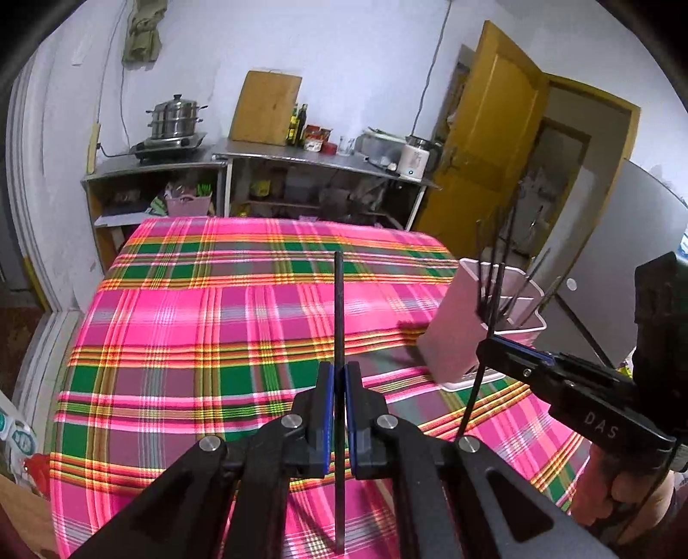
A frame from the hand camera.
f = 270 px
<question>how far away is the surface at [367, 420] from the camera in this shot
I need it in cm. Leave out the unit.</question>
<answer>8.1</answer>
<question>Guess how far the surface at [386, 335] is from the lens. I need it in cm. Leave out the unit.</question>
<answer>36.4</answer>
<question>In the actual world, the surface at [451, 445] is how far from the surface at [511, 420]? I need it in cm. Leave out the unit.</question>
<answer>32.9</answer>
